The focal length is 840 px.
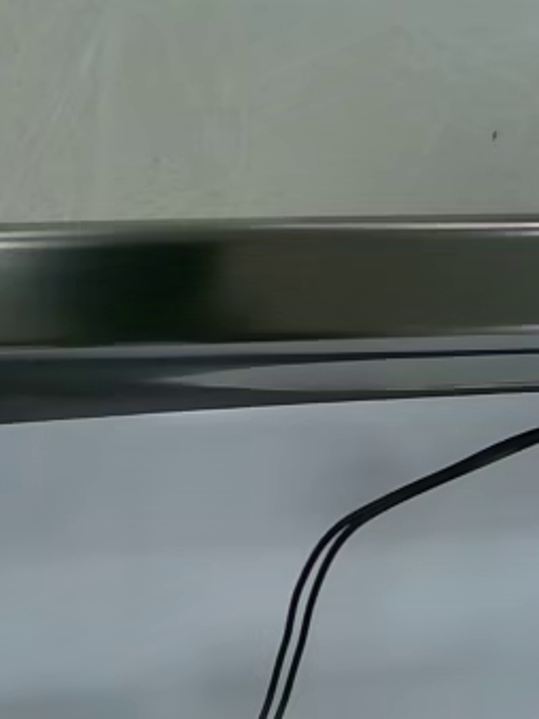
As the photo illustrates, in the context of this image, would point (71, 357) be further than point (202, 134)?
No

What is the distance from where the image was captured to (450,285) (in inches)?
3.40

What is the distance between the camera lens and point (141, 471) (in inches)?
4.50

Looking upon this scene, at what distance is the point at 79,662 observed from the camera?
0.118 metres

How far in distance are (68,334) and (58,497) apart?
0.040 m

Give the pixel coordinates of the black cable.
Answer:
(438,480)

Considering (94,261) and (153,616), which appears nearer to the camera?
(94,261)

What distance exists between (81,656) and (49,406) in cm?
3.9

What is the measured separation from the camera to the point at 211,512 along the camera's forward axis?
4.63 inches

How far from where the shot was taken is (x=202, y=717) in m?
0.124

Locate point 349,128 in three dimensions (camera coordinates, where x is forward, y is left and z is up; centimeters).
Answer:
(11.3, -1.0, 3.0)

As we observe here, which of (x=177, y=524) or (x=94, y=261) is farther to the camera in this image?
(x=177, y=524)

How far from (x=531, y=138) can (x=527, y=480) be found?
4.8cm

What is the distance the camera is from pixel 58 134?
0.107m

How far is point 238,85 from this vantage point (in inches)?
4.31

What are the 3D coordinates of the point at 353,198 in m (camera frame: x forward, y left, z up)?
(0.115, -0.011, 0.022)

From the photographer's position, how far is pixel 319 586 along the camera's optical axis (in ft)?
0.404

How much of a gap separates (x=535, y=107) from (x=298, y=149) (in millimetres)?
33
